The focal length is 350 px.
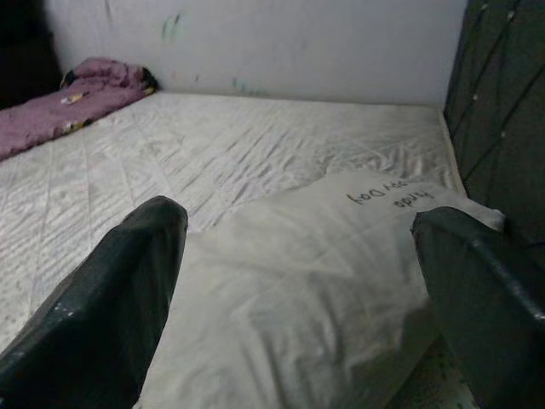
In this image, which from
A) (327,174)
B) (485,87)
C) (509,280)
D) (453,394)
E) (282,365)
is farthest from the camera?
(327,174)

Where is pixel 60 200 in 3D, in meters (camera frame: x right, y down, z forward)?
(-0.528, 0.003, 0.861)

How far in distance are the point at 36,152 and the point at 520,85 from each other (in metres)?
1.302

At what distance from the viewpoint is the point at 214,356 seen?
0.320m

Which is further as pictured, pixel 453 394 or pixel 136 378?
pixel 453 394

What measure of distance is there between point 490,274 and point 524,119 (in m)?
0.585

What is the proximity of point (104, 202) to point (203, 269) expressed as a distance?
0.558 meters

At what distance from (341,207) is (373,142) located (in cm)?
64.6

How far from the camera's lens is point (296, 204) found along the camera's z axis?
1.663 feet

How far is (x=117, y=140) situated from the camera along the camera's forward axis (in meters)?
1.178

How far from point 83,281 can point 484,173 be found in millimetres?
762

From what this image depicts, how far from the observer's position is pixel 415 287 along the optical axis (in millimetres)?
403

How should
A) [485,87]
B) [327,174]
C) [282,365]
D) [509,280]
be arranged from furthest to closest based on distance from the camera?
[327,174] > [485,87] > [282,365] > [509,280]

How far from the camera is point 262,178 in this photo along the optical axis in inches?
35.83

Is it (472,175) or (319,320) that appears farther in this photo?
(472,175)

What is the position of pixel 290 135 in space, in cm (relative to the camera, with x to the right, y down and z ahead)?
(5.7, -20.8, 113.8)

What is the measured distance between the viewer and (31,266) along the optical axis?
0.663 metres

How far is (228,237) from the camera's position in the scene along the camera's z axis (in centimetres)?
45.2

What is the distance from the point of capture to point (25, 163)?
106.2 centimetres

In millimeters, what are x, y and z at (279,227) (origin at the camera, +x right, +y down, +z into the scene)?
(8, 36, 455)

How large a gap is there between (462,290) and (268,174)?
33.65 inches

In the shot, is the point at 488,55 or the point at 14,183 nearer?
the point at 488,55

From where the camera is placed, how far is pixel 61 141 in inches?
47.06
